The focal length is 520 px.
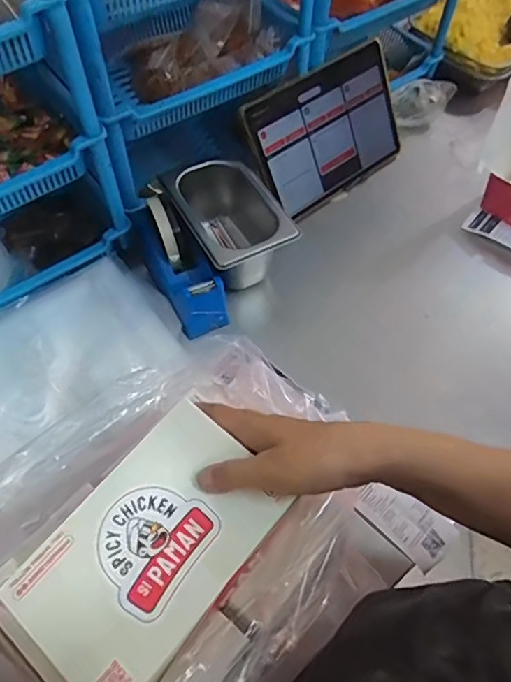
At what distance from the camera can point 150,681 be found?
304mm

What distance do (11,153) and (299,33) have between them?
1.259 ft

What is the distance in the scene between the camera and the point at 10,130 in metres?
0.587

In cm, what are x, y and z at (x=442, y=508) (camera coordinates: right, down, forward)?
(12.3, 11.1, 34.5)

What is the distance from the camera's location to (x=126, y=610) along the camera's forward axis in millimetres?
318

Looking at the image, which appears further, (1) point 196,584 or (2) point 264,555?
(2) point 264,555

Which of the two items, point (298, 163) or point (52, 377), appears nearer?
point (52, 377)

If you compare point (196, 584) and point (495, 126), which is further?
point (495, 126)

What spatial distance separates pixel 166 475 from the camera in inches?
14.09

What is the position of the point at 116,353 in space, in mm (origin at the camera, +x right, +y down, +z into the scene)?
(-157, 15, 589)

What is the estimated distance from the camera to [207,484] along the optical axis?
1.139ft

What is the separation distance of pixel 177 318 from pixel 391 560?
1.163ft

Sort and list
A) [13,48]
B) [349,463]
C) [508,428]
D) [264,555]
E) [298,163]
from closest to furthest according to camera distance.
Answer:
[349,463], [264,555], [13,48], [508,428], [298,163]

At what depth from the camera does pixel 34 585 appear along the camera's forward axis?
32.7cm

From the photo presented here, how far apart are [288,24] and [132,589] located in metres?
0.676

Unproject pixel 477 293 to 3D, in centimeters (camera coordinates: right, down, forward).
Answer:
(29.1, -6.2, 68.7)

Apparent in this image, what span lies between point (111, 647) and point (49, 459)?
0.425 ft

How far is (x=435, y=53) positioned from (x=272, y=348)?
58.5cm

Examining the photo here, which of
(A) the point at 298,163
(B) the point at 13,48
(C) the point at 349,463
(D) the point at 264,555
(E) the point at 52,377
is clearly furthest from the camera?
(A) the point at 298,163

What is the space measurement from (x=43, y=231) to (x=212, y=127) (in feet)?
1.071

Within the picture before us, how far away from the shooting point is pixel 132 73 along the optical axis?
0.684 metres

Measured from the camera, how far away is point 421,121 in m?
0.835

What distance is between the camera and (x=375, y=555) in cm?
51.2
